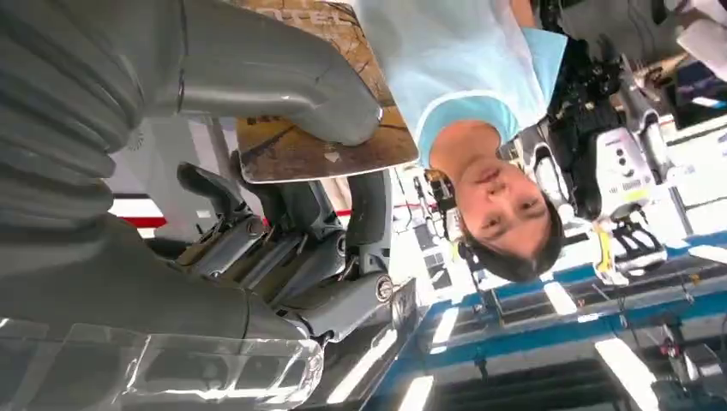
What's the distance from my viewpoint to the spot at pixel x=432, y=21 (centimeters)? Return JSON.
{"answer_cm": 71.0}
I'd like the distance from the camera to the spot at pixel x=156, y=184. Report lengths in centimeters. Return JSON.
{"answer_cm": 133.8}
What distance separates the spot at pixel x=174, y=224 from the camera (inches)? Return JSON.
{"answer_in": 52.4}
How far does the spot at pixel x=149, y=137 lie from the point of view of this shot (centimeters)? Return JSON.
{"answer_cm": 134.3}
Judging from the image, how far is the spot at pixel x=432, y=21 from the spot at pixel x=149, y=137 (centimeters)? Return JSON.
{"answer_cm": 111.6}
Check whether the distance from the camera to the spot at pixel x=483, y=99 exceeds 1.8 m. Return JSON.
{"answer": false}
